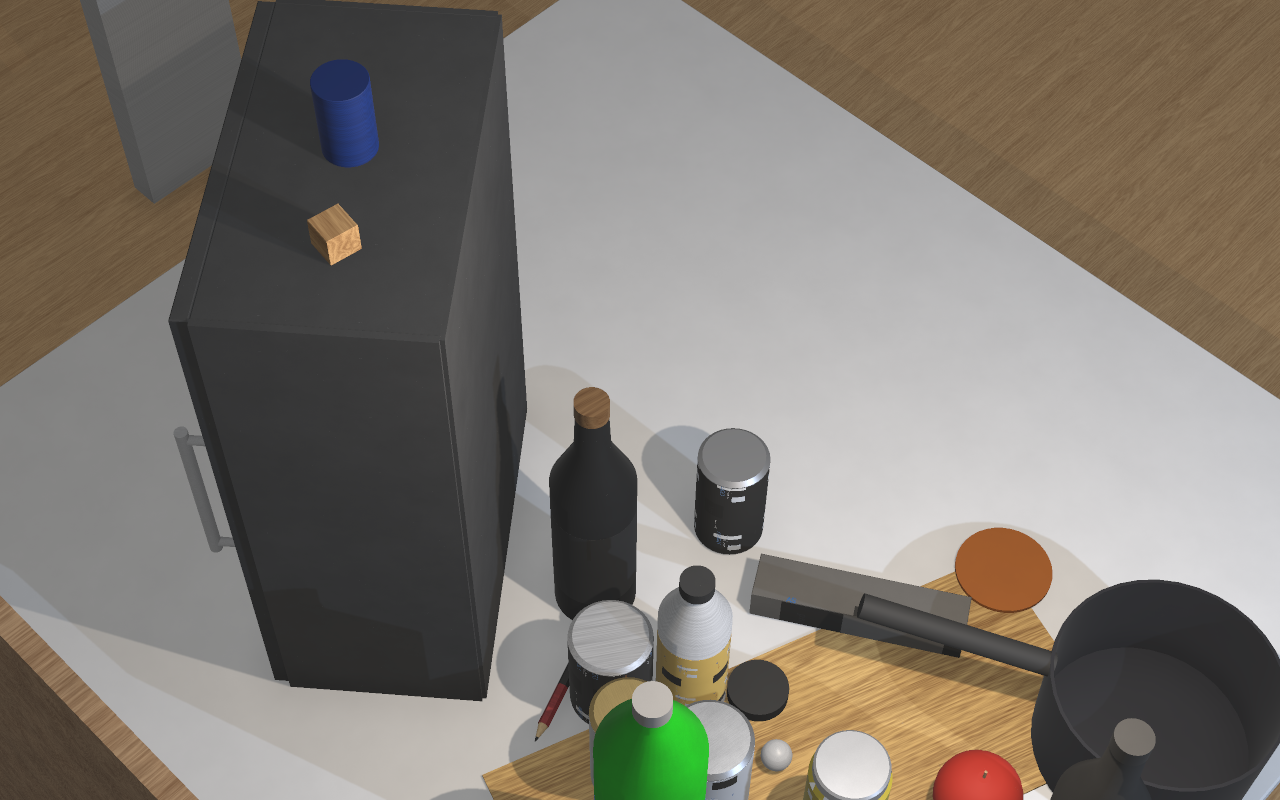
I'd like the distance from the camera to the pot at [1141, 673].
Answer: 5.9ft
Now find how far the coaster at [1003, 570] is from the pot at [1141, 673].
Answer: 0.5ft
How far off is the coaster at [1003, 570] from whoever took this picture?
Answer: 6.1ft
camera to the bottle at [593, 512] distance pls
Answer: 5.5ft
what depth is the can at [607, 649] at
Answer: 5.5ft
